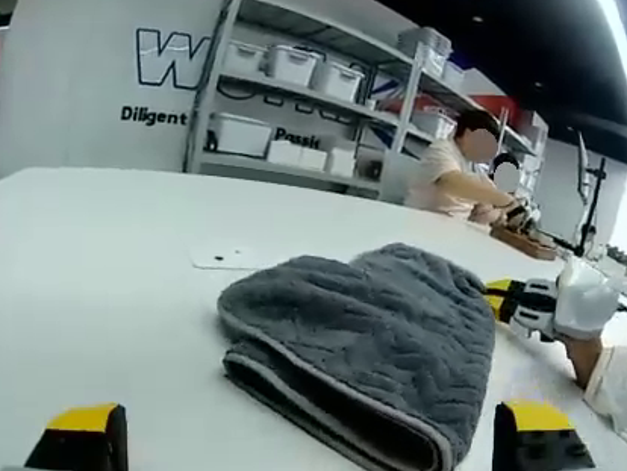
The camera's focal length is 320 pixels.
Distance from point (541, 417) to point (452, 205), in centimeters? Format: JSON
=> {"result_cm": 151.5}
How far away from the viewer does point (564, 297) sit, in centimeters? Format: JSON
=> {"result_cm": 25.1}
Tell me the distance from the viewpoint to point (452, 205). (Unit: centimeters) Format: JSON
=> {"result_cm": 144.9}
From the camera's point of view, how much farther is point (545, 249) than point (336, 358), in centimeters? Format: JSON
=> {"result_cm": 93.6}
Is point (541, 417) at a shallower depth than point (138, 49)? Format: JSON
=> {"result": true}
